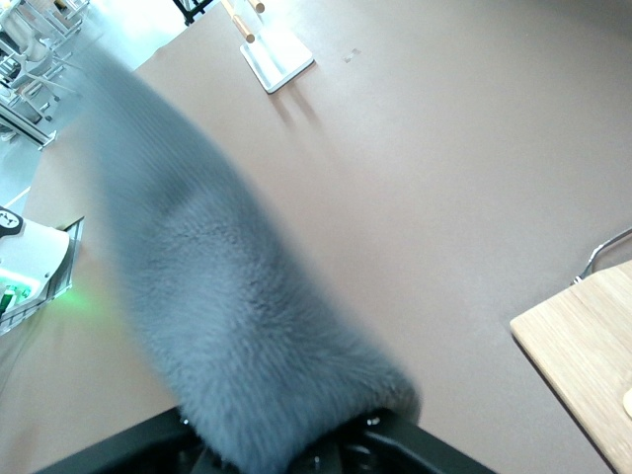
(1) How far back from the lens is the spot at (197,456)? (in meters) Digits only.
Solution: 0.102
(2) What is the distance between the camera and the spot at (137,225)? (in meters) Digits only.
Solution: 0.175
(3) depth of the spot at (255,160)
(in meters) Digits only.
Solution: 0.603
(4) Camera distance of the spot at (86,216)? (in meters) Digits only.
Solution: 0.781
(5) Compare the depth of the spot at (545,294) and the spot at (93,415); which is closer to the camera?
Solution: spot at (545,294)
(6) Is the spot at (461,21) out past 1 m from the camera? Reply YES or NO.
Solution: NO
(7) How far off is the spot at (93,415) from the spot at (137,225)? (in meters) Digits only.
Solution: 0.443
